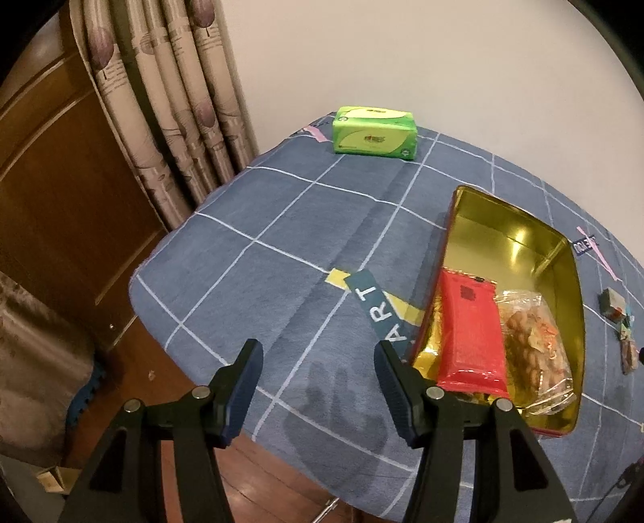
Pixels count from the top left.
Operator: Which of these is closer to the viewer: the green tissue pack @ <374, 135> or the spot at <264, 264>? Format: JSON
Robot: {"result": "spot at <264, 264>"}
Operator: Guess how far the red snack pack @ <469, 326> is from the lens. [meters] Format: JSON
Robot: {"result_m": 0.15}
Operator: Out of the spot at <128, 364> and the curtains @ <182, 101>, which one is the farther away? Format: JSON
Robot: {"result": "spot at <128, 364>"}
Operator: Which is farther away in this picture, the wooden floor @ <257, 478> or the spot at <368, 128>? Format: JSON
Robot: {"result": "wooden floor @ <257, 478>"}
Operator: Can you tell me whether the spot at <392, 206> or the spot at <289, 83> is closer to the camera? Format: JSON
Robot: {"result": "spot at <392, 206>"}
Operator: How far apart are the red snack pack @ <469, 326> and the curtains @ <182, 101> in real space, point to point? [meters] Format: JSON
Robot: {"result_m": 0.80}
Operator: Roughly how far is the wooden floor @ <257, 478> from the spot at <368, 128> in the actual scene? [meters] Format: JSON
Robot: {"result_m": 0.88}
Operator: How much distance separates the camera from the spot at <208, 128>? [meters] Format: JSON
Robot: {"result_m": 0.61}
